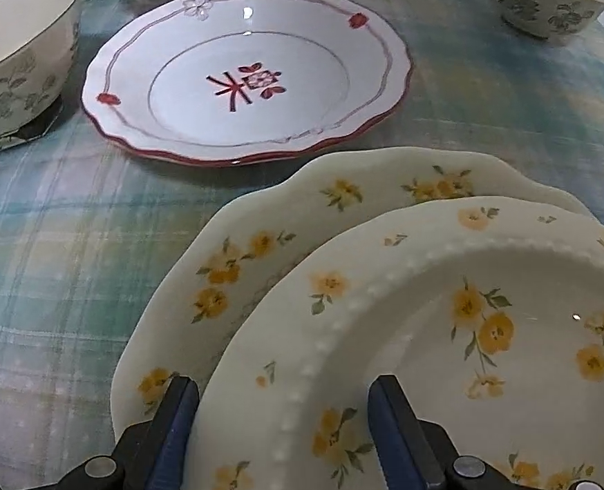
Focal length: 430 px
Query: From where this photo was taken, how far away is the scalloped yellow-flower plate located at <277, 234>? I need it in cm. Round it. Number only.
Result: 15
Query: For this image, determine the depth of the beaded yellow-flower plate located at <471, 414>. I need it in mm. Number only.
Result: 124
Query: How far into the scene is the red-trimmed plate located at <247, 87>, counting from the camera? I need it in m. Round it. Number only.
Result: 0.23
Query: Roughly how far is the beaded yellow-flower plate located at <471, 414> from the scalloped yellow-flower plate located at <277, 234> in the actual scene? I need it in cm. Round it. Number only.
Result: 9
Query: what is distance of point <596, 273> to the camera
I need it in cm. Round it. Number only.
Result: 13
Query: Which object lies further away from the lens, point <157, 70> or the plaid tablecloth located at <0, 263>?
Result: point <157, 70>
